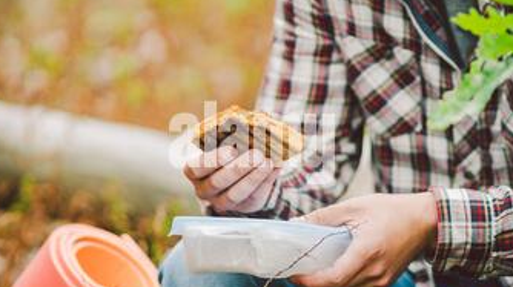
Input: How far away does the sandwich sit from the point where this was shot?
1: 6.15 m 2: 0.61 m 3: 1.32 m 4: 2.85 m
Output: 3
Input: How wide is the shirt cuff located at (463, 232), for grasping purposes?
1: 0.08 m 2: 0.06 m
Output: 2
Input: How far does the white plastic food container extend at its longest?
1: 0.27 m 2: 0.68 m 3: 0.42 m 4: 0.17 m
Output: 4
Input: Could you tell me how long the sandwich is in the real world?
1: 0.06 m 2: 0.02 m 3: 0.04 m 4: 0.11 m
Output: 4
